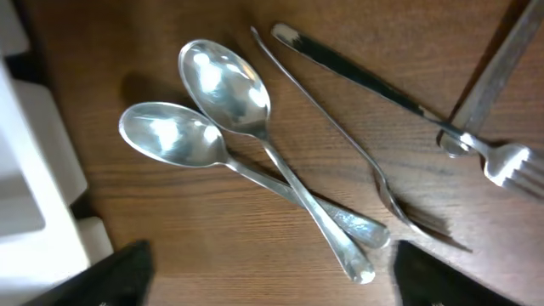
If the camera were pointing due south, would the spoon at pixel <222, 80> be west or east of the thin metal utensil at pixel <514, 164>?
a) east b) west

a)

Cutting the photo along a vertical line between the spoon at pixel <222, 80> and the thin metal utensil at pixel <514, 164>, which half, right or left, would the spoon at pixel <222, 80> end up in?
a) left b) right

a)

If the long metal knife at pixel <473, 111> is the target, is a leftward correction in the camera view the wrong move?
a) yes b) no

a)

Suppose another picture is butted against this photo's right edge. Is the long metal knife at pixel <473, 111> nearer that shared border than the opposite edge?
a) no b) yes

b)

